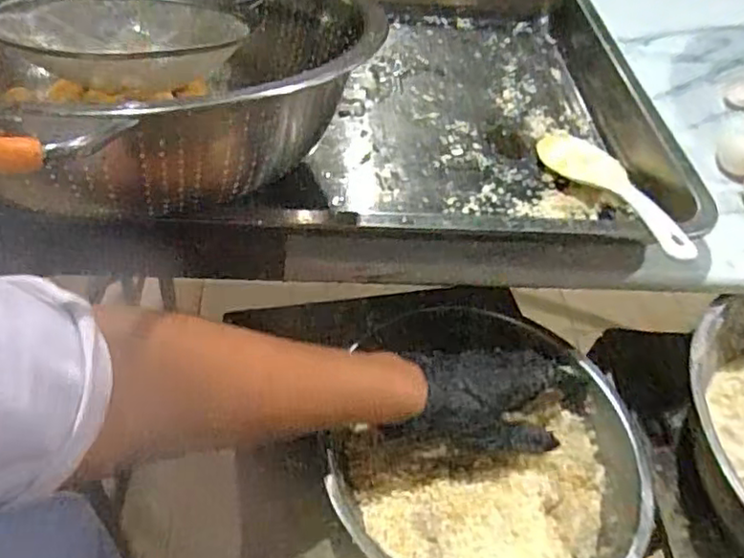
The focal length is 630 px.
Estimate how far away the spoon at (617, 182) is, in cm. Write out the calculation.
Opposite edges: (540, 137), (697, 250)
Physical size across the view: about 15.6 cm
Apparent size = sqrt((697 - 540)^2 + (250 - 137)^2) = 193 px
Depth = focal length * physical size / apparent size = 630 * 15.6 / 193 = 50.9 cm
